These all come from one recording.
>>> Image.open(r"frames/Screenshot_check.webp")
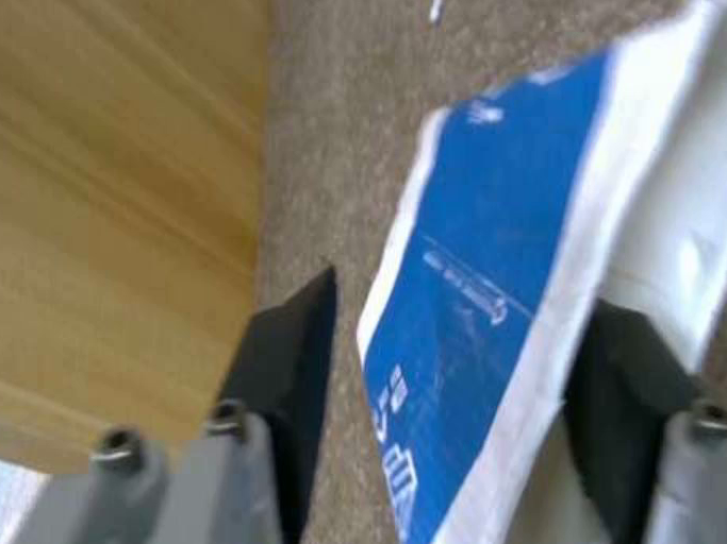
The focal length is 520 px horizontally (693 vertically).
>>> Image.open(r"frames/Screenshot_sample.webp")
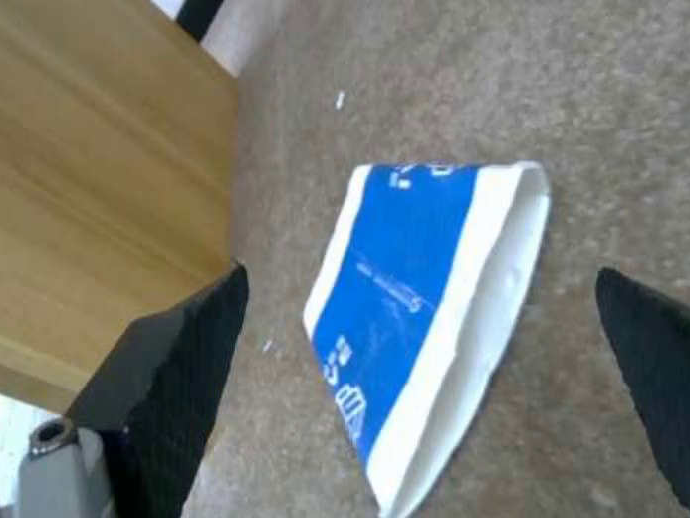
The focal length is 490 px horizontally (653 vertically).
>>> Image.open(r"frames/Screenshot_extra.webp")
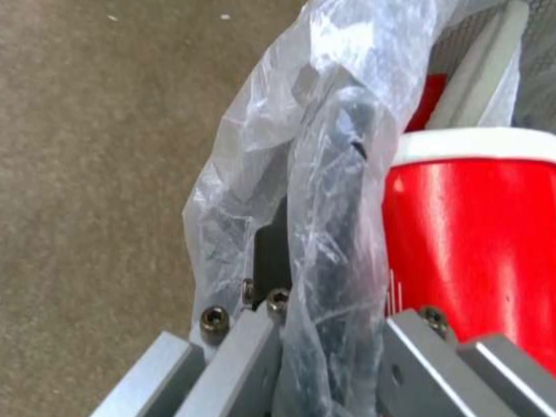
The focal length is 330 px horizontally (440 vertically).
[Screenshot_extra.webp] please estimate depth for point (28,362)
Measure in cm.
27.1
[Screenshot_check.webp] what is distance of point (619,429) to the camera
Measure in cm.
9.2
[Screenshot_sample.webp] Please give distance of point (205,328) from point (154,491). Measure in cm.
3.1
